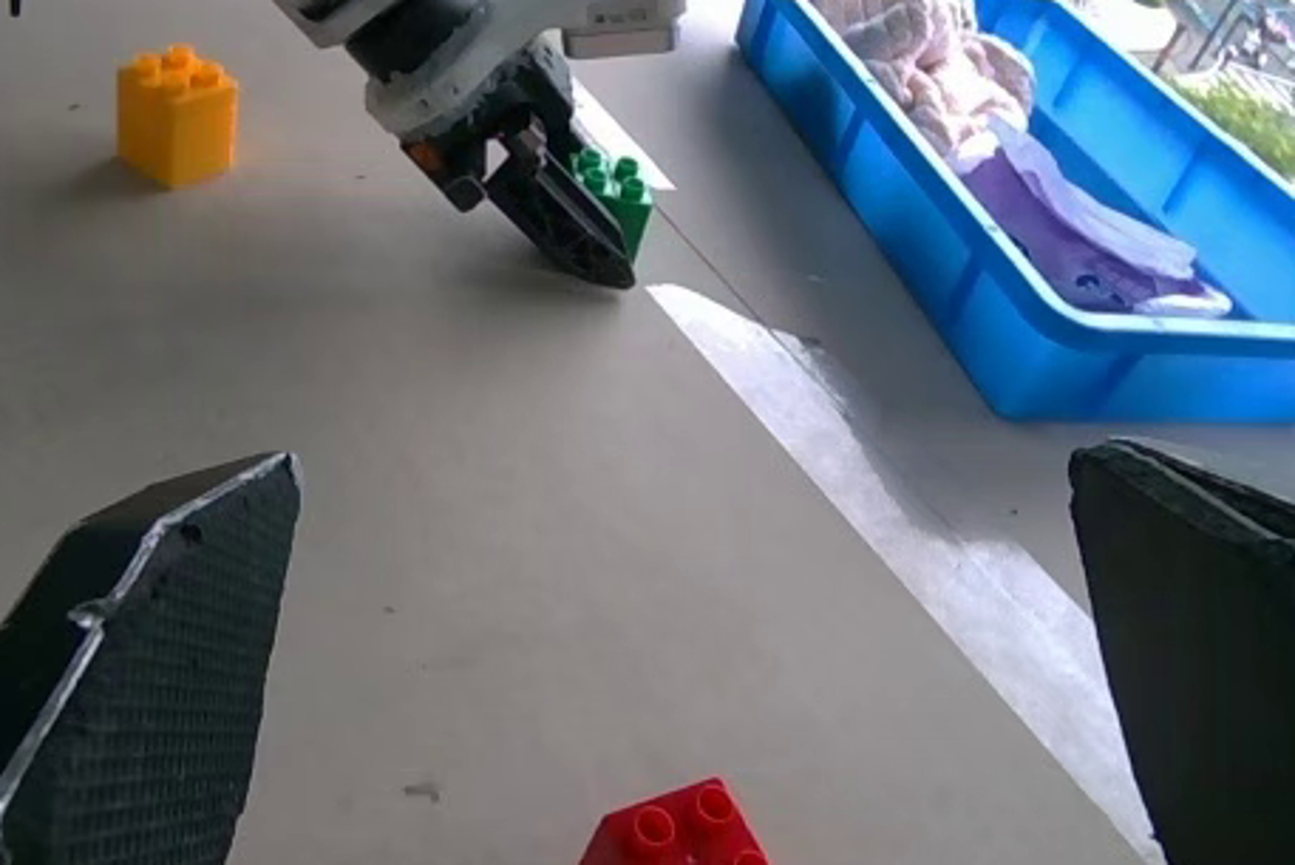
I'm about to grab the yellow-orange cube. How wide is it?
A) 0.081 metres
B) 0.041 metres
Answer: B
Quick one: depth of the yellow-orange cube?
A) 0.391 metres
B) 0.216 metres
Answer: A
